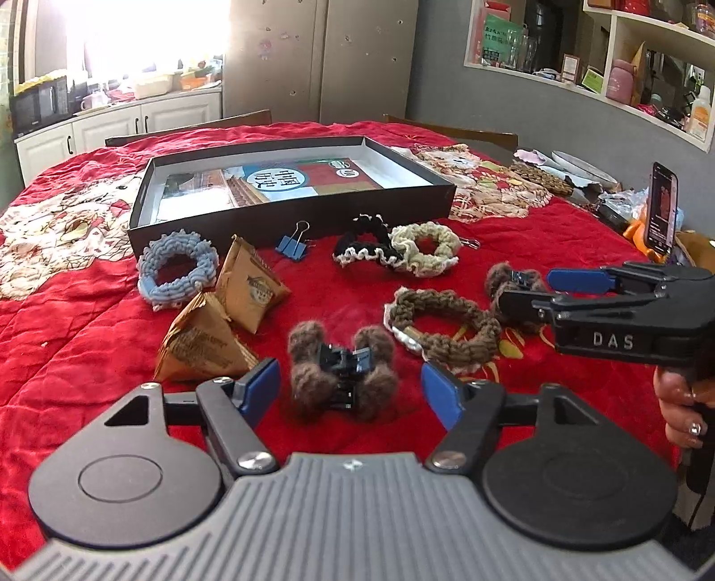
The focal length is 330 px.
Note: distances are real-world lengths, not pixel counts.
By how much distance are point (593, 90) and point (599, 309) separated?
3.431 ft

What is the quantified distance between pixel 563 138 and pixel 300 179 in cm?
95.1

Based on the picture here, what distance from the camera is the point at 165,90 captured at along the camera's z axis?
1446 mm

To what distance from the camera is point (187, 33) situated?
1.469m

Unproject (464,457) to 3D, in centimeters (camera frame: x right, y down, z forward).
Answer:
(2.4, 3.7, 6.1)

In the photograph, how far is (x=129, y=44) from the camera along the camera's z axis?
135.2cm

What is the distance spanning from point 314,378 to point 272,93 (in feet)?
4.902

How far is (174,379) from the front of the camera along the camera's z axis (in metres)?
0.158

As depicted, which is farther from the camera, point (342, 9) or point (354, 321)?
point (342, 9)

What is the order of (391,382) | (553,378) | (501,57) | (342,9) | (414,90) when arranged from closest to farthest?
(391,382), (553,378), (501,57), (342,9), (414,90)

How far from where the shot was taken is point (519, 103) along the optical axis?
100.0cm

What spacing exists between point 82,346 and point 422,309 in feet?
0.767

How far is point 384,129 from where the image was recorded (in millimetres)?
713

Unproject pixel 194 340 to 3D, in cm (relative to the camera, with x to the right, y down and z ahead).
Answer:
(-8.1, 2.9, 15.4)

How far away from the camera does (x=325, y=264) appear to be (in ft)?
0.871

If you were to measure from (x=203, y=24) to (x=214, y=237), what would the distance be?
7.183ft

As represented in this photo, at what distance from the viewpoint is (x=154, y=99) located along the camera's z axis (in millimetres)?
1346

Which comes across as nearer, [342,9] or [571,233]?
[571,233]

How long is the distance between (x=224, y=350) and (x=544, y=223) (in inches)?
16.17

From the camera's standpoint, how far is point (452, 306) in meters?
0.215

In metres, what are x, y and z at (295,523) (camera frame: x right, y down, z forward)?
(-0.009, 0.039, 0.043)

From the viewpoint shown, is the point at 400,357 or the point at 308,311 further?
the point at 308,311

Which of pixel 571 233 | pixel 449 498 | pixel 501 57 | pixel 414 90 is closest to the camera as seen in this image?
pixel 449 498
